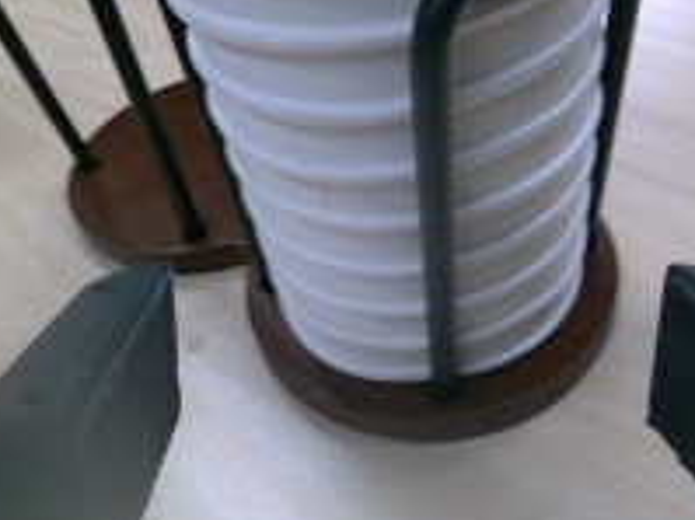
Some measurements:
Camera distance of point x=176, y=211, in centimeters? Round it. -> 24 centimeters
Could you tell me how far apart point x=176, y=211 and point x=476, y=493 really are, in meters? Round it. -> 0.13 meters
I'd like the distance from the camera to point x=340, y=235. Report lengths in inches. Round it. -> 6 inches
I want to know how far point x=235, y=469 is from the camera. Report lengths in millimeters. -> 197 millimeters
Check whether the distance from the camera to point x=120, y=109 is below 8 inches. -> nope
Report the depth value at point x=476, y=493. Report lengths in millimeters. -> 181 millimeters
